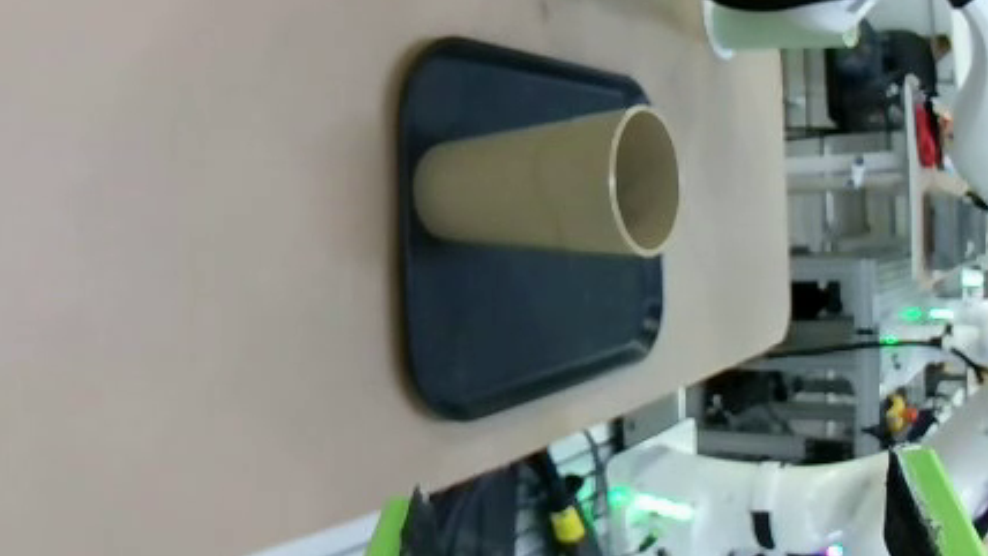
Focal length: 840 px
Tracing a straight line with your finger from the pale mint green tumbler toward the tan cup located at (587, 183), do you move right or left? left
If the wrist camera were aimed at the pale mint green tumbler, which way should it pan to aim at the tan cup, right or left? left
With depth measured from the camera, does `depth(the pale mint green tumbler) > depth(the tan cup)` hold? yes
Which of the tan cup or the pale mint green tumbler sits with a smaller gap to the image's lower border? the tan cup
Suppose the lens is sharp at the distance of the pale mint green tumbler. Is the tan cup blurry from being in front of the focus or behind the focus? in front of the focus
